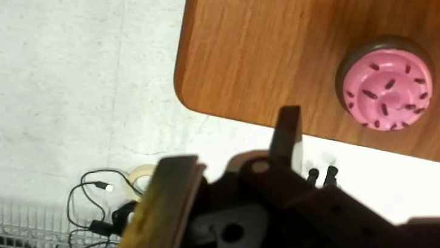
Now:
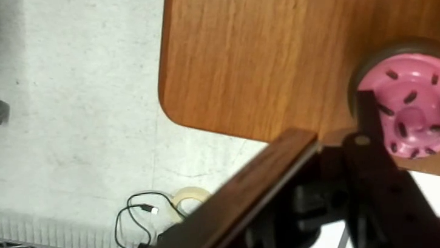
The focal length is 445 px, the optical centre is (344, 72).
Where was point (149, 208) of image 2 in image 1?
[104, 185]
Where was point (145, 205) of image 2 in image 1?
[99, 182]
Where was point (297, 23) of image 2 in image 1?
[301, 29]
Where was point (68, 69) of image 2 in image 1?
[20, 43]
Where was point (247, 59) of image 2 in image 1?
[257, 57]
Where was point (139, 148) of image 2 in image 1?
[94, 125]
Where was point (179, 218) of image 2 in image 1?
[135, 195]
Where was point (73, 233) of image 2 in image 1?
[21, 210]
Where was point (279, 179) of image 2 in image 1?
on the gripper
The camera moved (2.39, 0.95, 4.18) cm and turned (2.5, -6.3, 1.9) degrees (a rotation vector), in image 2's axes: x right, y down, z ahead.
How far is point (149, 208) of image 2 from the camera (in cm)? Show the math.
Match in image 1: (104, 185)
Lens distortion: small
With the camera's turn undone = (104, 185) rotated by (-2.5, 6.3, -1.9) degrees = (165, 206)
Parallax in x = 165 - 149 = 16 px
Pixels from centre = 165 - 344 = -179 px
Depth = (focal length × move right - pixels from centre × move ahead) / parallax = (445 × 2.39 - (-179) × 4.18) / 16 = (1063.55 - (-748.22)) / 16 = 1811.77 / 16 = 113.2 cm
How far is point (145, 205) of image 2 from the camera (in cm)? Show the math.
Match in image 1: (99, 182)
Lens distortion: small
With the camera's turn undone = (99, 182) rotated by (-2.5, 6.3, -1.9) degrees = (161, 204)
Parallax in x = 161 - 145 = 16 px
Pixels from centre = 161 - 344 = -183 px
Depth = (focal length × move right - pixels from centre × move ahead) / parallax = (445 × 2.39 - (-183) × 4.18) / 16 = (1063.55 - (-764.94)) / 16 = 1828.49 / 16 = 114.3 cm
